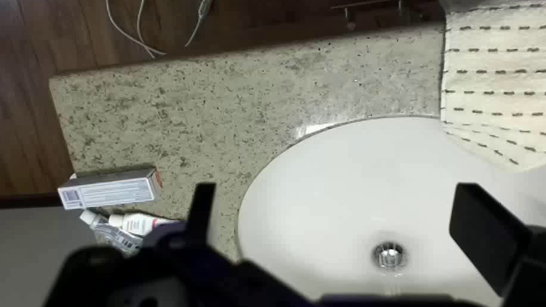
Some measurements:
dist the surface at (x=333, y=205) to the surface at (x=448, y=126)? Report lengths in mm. around 177 mm
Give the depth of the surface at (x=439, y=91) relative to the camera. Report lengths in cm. around 49.2 cm
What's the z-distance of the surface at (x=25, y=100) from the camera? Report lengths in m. around 1.591 m
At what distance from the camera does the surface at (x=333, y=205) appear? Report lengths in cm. around 59.1 cm
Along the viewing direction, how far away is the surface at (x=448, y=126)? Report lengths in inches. around 19.9 in
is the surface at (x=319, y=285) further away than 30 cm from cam yes
